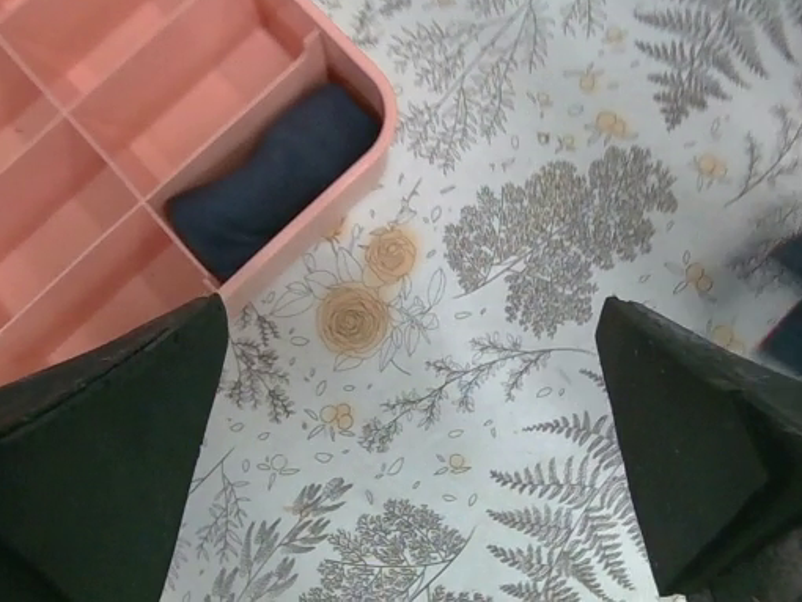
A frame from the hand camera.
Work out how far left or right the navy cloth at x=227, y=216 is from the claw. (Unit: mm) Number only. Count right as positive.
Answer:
-87
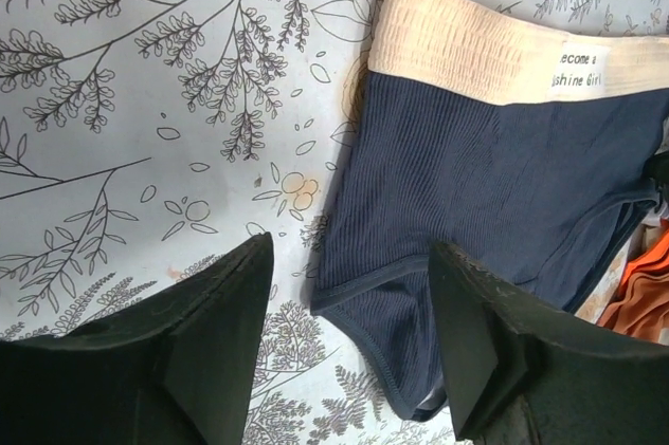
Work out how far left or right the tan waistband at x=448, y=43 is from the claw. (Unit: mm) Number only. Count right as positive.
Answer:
+37
